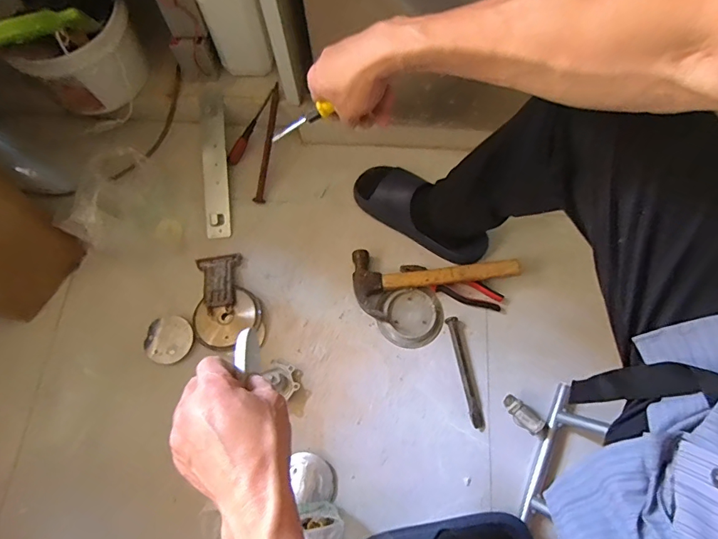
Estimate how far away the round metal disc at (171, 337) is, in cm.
78.8
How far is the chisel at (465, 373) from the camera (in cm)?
76.5
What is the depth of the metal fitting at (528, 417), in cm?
73.1
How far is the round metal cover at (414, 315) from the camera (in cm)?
80.3
